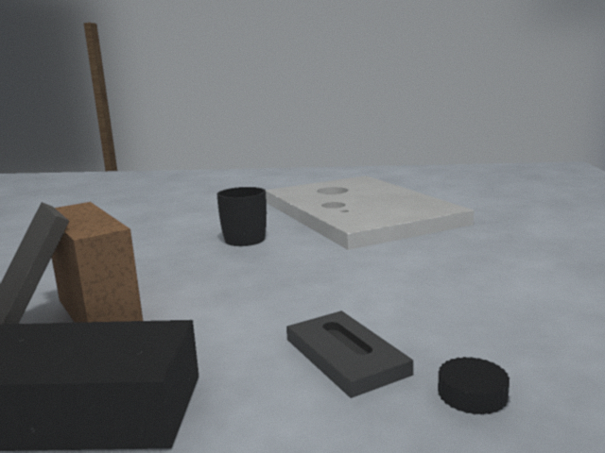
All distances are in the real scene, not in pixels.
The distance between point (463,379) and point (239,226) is 29 cm.
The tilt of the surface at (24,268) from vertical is 33°.
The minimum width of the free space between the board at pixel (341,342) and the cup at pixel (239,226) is 18 cm.
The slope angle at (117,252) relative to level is 90°.
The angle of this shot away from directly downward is 73°.
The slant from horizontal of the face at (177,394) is 90°.
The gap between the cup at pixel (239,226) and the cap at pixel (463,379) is 26 cm.
